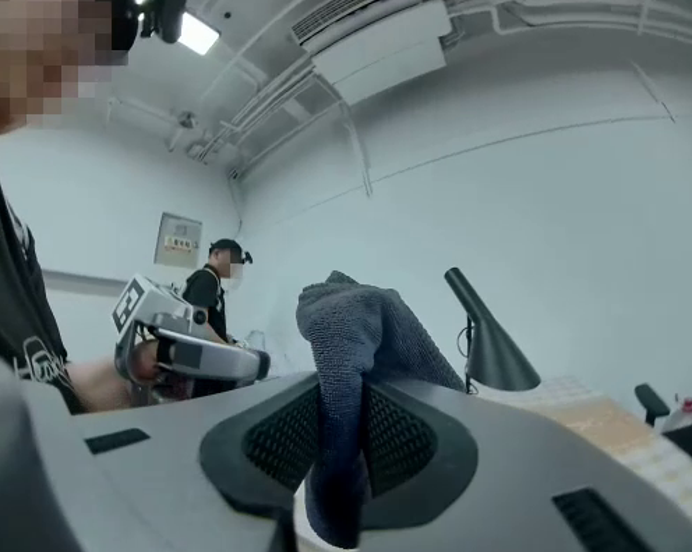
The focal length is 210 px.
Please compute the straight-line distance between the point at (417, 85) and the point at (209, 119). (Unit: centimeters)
218.5 centimeters.

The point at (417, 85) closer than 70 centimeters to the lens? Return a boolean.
False

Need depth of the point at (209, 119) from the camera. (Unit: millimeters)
1746 millimeters.

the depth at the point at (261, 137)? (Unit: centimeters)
213.1 centimeters.

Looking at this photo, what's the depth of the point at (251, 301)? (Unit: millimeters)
2169 millimeters.

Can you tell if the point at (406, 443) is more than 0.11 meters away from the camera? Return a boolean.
False

